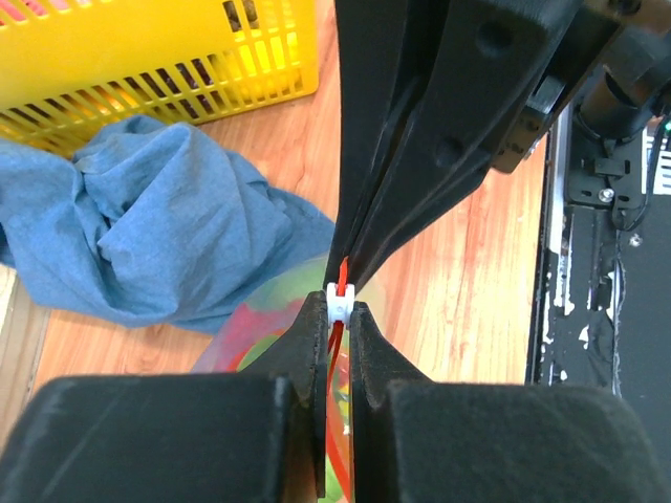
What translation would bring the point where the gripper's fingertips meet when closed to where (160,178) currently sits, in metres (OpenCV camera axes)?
(-0.130, -0.074, 0.145)

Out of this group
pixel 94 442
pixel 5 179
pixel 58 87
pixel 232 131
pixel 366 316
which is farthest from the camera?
pixel 232 131

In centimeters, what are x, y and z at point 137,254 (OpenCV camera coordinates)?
(-14.6, -0.1, 29.2)

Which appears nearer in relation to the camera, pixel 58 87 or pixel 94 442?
pixel 94 442

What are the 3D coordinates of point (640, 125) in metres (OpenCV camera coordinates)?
(0.284, -0.124, 0.385)

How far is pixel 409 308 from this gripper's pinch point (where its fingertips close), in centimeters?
25.8

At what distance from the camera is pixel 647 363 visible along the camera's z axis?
36.2 cm

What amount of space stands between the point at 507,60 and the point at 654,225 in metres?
0.415

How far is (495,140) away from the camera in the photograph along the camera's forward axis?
0.132 meters

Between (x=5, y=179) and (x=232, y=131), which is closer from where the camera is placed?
(x=5, y=179)

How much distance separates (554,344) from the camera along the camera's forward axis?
1.237 feet

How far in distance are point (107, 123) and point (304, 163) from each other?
0.669 feet

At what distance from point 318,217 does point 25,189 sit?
0.804 ft

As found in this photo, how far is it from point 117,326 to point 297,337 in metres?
0.385

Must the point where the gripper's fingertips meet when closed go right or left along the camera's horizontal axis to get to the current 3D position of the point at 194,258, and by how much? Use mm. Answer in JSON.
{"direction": "left", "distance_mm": 114}

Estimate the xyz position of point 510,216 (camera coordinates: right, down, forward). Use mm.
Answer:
(170, -39, 413)

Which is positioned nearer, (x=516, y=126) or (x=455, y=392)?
(x=455, y=392)

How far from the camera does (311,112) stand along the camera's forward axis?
463 millimetres

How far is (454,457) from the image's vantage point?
0.100 feet

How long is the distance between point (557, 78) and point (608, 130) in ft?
1.144

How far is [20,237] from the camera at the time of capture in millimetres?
336

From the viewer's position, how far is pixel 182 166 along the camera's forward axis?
0.305 metres

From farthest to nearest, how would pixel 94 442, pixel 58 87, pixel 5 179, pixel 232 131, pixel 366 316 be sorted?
pixel 232 131 > pixel 58 87 > pixel 5 179 > pixel 366 316 > pixel 94 442

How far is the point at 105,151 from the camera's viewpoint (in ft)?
1.023

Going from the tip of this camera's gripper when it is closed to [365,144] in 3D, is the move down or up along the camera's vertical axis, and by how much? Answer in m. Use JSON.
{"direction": "up", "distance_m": 0.051}

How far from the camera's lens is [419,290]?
0.400 meters
